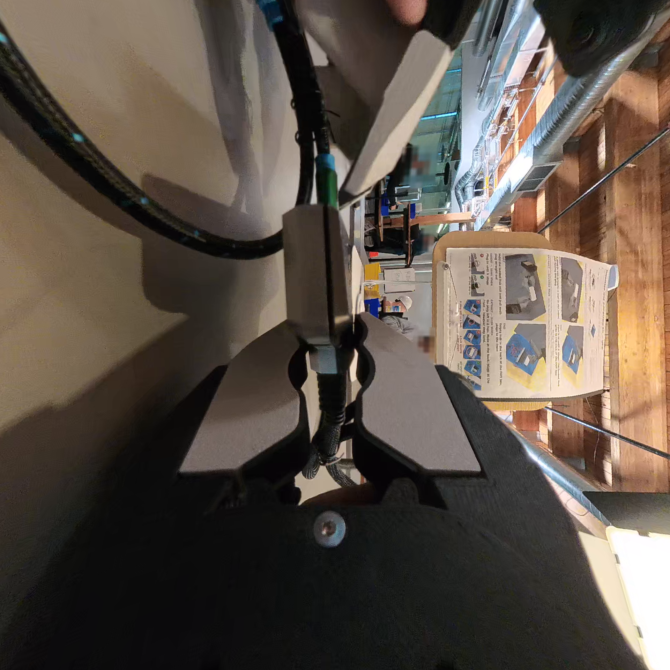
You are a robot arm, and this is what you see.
Of the two, the point at x=263, y=296 and the point at x=495, y=235, which one is farther back?
Answer: the point at x=495, y=235
Give the depth of the point at x=633, y=308 relative to the camera. Use centimeters.
Answer: 277.5cm
Quick one: depth of the point at x=203, y=111 in centimeters?
Answer: 11.0cm
